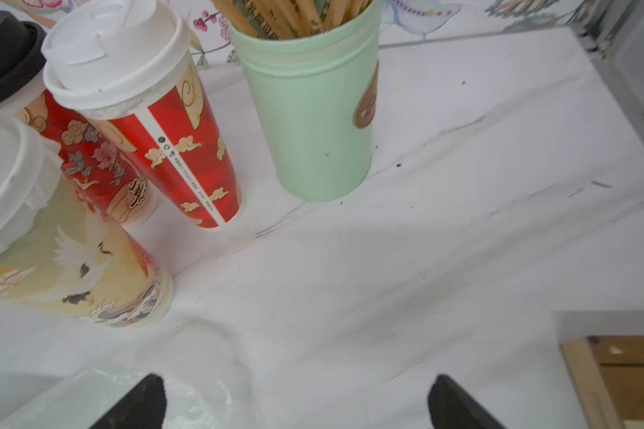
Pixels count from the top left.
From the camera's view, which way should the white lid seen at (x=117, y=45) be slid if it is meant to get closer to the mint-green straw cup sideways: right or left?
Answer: Right.
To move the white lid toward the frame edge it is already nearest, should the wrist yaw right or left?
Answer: Right.
